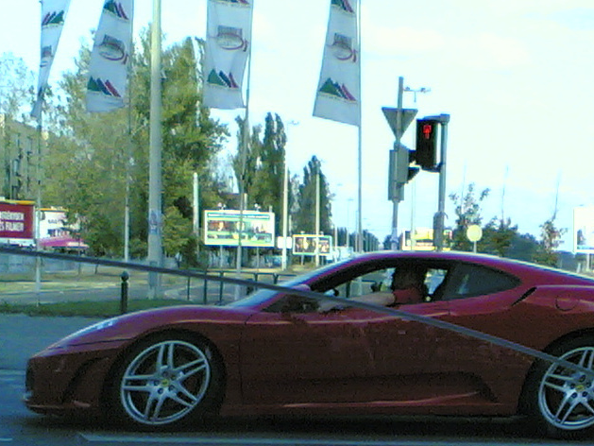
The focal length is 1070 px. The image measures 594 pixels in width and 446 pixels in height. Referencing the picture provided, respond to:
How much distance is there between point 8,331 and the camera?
10336 mm

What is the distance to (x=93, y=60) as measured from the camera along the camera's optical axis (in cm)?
2594

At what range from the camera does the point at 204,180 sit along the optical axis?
65.7m

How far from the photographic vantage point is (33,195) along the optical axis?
210 feet

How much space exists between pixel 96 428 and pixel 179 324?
934mm

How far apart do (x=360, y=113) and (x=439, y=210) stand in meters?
5.94

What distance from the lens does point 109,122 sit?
4707 cm

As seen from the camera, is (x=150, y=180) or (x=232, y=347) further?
(x=150, y=180)

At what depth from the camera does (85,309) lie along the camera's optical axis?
11.3m

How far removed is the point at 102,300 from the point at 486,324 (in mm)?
4163

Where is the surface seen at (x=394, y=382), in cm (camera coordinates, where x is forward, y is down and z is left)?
(689, 102, -63)

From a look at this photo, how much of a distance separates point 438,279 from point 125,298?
11.6ft

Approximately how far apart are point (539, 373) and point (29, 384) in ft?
10.8

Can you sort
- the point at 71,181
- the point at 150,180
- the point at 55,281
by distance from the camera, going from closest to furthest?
1. the point at 55,281
2. the point at 150,180
3. the point at 71,181

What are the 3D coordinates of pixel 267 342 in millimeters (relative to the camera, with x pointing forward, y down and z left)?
(6812, 756, 185)

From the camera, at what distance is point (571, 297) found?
7.12 meters

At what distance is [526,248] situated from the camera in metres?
47.8

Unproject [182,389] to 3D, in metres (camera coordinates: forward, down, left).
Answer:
(6.84, 1.06, 0.72)

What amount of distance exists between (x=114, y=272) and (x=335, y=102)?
66.9 feet

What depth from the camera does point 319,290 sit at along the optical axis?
280 inches

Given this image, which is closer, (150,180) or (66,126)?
(150,180)

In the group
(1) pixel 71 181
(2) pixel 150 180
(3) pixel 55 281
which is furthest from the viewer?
(1) pixel 71 181

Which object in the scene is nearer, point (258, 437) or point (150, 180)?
point (258, 437)
